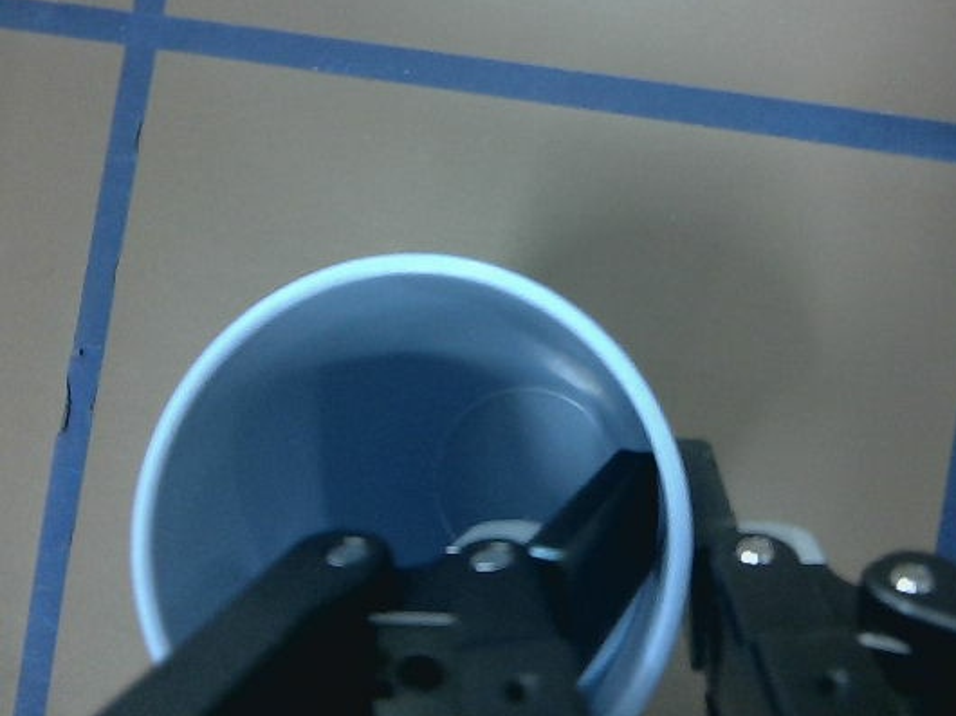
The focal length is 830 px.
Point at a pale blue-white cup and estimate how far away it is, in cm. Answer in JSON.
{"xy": [403, 397], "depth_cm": 19.5}
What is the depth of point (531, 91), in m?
0.222
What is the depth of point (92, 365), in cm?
23.9
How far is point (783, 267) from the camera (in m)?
0.211
